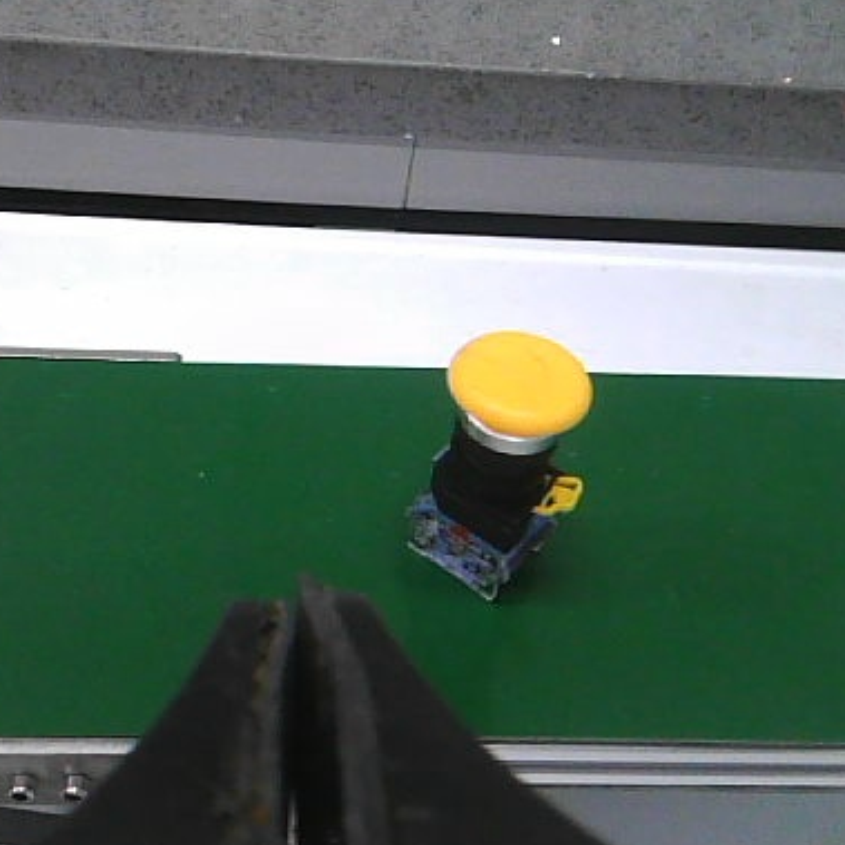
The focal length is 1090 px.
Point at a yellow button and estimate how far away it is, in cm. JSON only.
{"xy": [522, 384], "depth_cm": 28.4}
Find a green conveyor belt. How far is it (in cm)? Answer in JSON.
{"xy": [774, 562], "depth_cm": 34.5}
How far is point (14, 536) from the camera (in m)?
0.337
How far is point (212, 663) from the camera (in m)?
0.101
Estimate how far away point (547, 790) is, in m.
0.342
